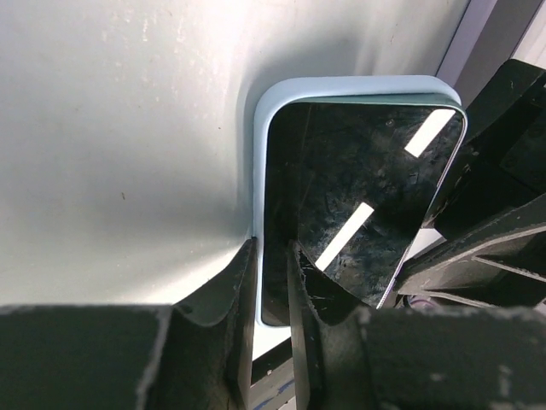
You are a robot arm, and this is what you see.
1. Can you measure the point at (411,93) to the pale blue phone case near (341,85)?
2.7cm
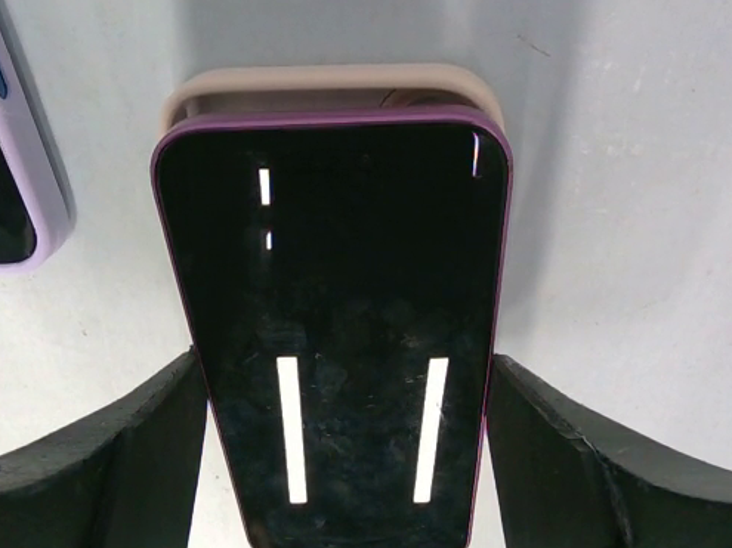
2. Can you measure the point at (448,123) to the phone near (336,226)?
3.0cm
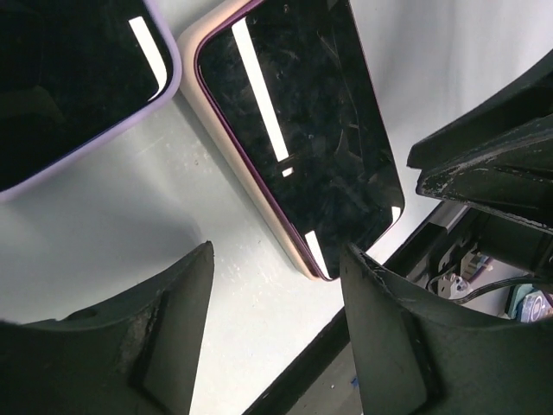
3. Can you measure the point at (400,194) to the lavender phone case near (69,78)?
18.3cm
